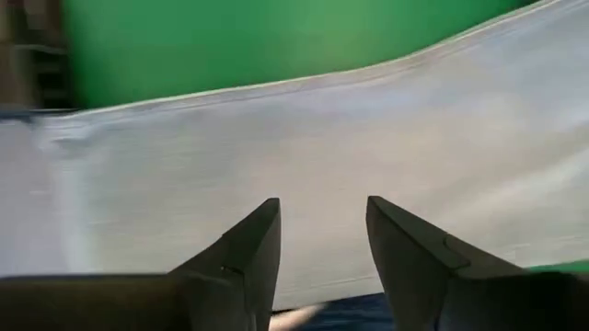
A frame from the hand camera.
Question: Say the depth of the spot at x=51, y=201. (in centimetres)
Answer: 25.0 cm, roughly.

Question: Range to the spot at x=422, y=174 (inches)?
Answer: It's roughly 11.1 in from the lens.

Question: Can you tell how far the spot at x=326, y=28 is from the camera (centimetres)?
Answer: Its depth is about 25.1 cm.

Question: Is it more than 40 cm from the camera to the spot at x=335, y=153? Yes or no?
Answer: no

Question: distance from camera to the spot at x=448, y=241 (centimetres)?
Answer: I'd estimate 7.0 cm.

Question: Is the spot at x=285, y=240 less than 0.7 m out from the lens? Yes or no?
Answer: yes

